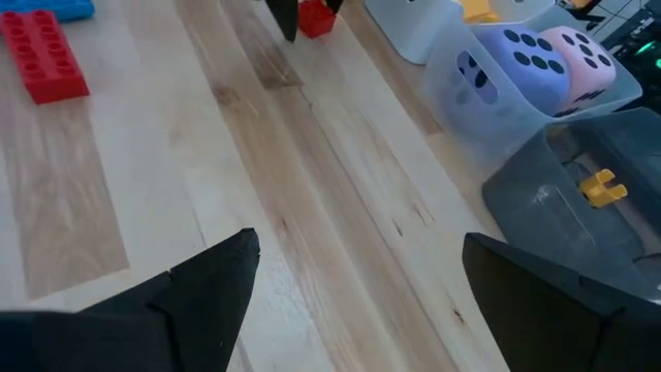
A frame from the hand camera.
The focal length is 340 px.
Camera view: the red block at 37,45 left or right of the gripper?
Left, that's it.
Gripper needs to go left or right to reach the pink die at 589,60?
Should be right.
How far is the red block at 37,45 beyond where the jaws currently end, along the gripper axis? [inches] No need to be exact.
Close to 6 in.
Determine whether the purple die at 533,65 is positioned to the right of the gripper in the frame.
yes
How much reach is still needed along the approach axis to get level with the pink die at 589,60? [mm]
Roughly 259 mm.
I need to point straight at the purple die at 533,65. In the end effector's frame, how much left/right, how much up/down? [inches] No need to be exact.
Go 6 in to the right and 2 in up.
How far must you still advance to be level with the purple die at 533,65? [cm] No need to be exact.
I'd say 21 cm.
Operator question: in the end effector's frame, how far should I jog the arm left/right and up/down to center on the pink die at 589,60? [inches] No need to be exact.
To center the pink die at 589,60 on the tool axis, the gripper moves 10 in to the right and 2 in up.
